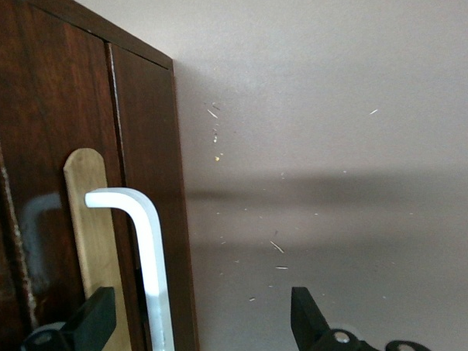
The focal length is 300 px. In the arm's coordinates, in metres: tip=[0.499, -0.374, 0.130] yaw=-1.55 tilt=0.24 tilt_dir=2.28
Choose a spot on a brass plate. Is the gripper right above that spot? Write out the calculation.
Brass plate: at (96, 228)
Where the gripper would land: (237, 216)
Offset right in the picture ~ -0.049 m
Offset up in the picture ~ 0.045 m (measured parallel to the ground, though from here the point appears below the landing spot)
Picture right, in the arm's axes = (cos(yaw), sin(yaw)) = (cos(-1.55), sin(-1.55)) = (0.021, -1.000)
Picture up, in the arm's axes = (-sin(yaw), cos(yaw)) = (1.000, 0.021)
Move = offset right * picture right + offset up * picture up = -0.049 * (0.021, -1.000) + 0.045 * (1.000, 0.021) = (0.044, 0.050) m
New position = tip + move = (0.499, -0.374) + (0.044, 0.050) = (0.543, -0.324) m
Distance to move = sqrt(0.044**2 + 0.050**2) = 0.067 m
Lined up (within 0.02 m)? 0.067 >= 0.02, so no
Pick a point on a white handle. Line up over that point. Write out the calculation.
White handle: at (149, 259)
Where the gripper would land: (237, 216)
Offset right in the picture ~ -0.022 m
Offset up in the picture ~ 0.029 m (measured parallel to the ground, though from here the point appears below the landing spot)
Picture right, in the arm's axes = (cos(yaw), sin(yaw)) = (cos(-1.55), sin(-1.55)) = (0.021, -1.000)
Picture up, in the arm's axes = (-sin(yaw), cos(yaw)) = (1.000, 0.021)
Move = offset right * picture right + offset up * picture up = -0.022 * (0.021, -1.000) + 0.029 * (1.000, 0.021) = (0.029, 0.023) m
New position = tip + move = (0.499, -0.374) + (0.029, 0.023) = (0.528, -0.351) m
Distance to move = sqrt(0.029**2 + 0.023**2) = 0.037 m
Already lined up (within 0.02 m)? 0.037 >= 0.02, so no
